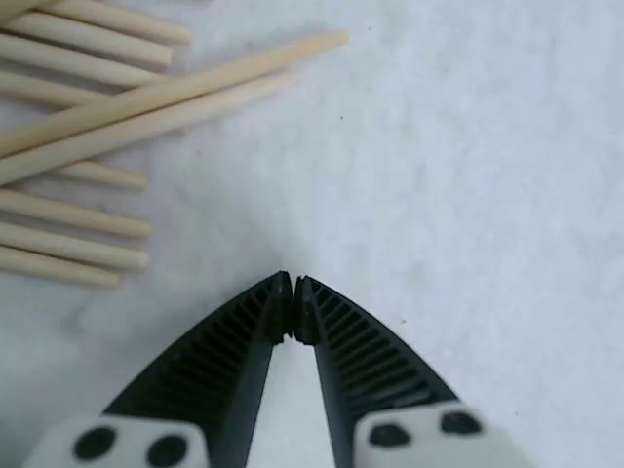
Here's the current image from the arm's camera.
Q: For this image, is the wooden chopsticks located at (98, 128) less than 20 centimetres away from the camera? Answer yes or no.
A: yes
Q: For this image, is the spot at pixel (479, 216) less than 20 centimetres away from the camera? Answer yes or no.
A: yes
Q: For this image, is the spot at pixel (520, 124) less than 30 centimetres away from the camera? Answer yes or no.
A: yes
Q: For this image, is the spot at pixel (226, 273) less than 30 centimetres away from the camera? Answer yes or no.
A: yes
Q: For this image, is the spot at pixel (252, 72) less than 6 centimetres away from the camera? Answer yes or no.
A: no
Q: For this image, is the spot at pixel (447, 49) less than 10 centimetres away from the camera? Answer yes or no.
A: no
